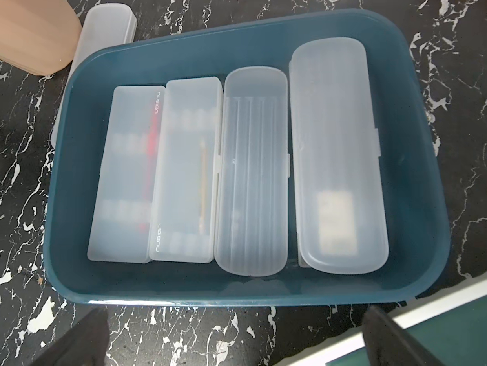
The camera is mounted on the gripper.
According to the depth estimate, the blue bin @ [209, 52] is 29.6 cm from the camera.
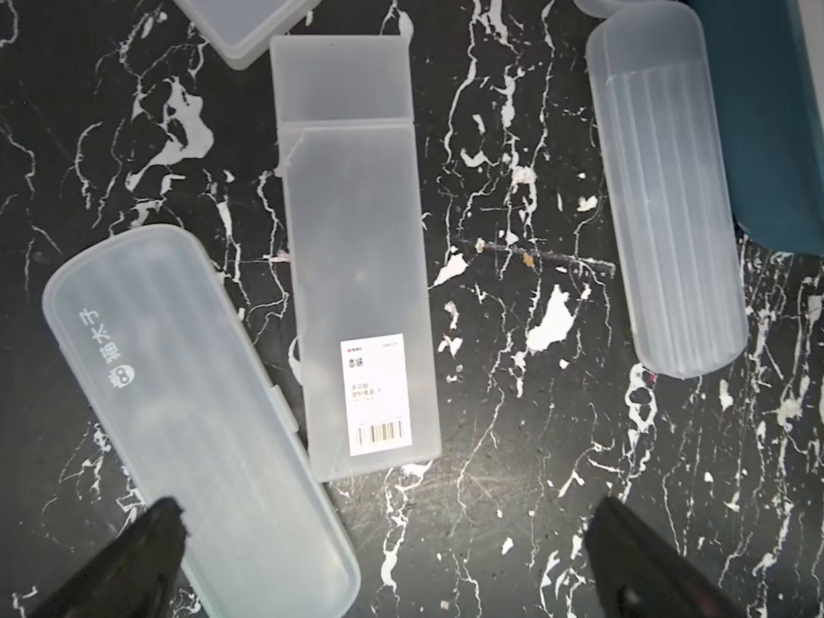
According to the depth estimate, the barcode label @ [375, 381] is 22.9 cm from the camera.
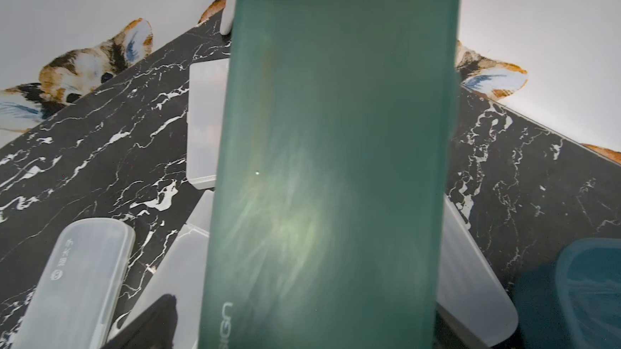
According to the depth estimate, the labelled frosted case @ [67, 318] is 22.1 cm from the camera.
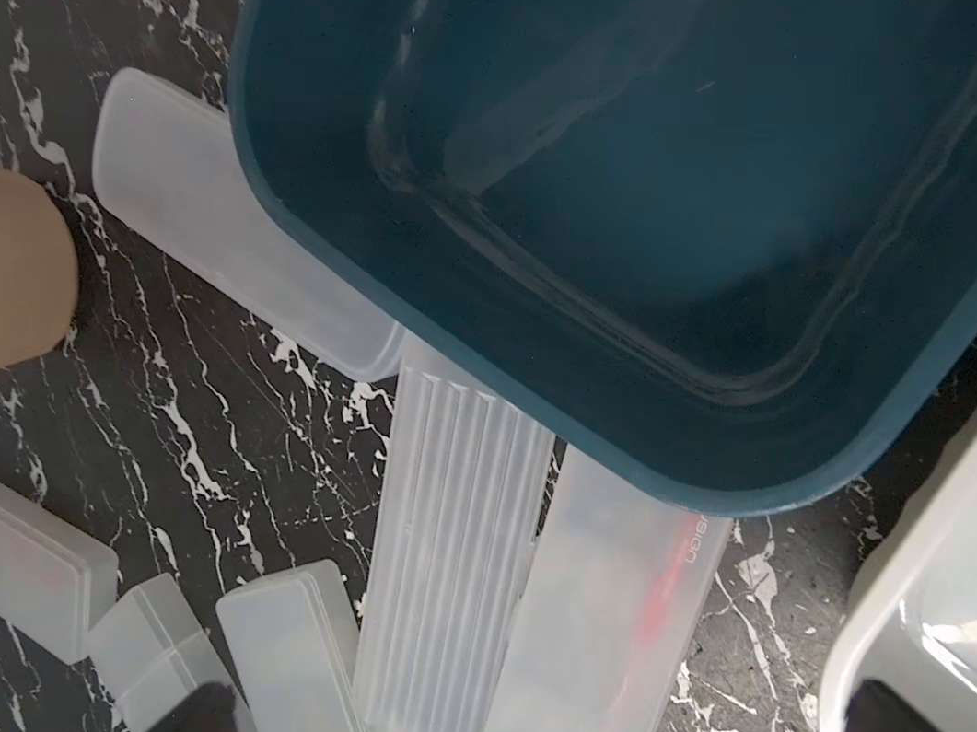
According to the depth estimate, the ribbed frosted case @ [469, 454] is 28.3 cm from the camera.
